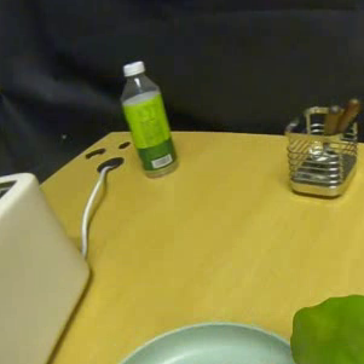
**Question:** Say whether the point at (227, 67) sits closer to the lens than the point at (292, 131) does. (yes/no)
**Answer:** no

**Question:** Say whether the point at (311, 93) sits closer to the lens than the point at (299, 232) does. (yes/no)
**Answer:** no

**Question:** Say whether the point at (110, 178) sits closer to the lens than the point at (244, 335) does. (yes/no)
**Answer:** no

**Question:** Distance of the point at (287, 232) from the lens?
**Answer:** 453 mm

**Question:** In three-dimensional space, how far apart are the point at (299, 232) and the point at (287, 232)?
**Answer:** 15 mm

